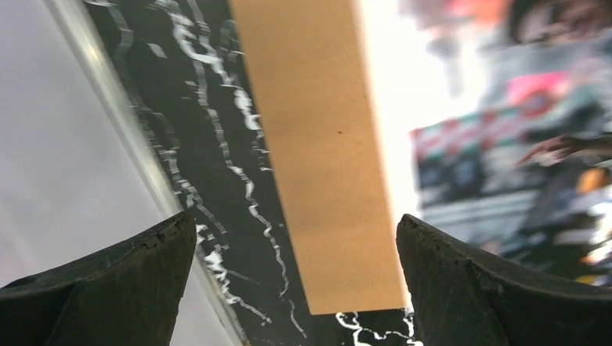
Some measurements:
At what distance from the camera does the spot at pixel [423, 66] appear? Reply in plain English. The estimated depth of the spot at pixel [423, 66] from the camera is 20.5 cm.
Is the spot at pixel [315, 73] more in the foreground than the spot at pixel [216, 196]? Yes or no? Yes.
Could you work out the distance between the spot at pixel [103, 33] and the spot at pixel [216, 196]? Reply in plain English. Straight-line distance, the spot at pixel [103, 33] to the spot at pixel [216, 196]: 13.0 cm.
